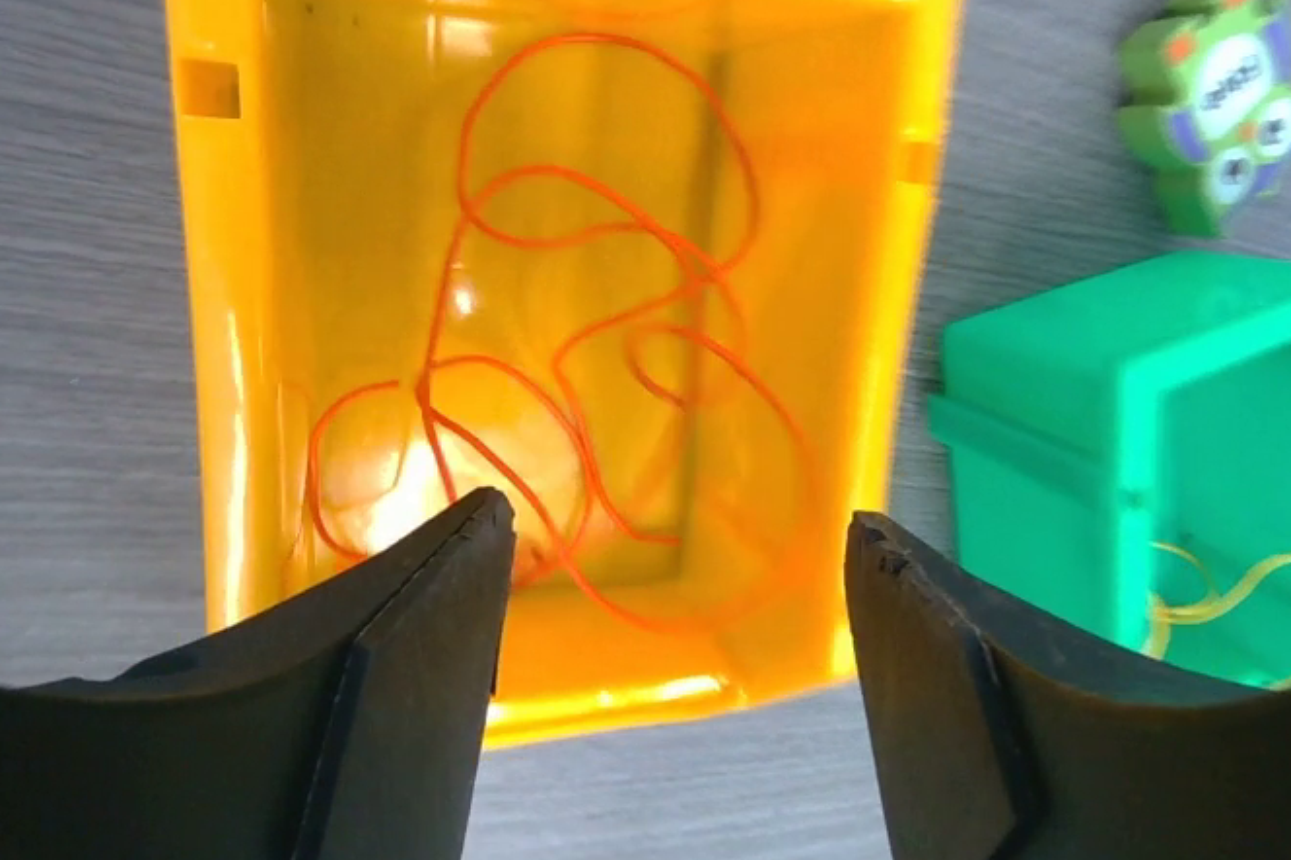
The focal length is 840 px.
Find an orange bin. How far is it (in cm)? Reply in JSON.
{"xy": [558, 162], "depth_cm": 19.8}
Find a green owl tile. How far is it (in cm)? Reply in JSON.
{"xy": [1218, 117], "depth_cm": 25.2}
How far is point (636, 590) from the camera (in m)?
0.234
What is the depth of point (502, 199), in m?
0.196
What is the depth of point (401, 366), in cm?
19.8
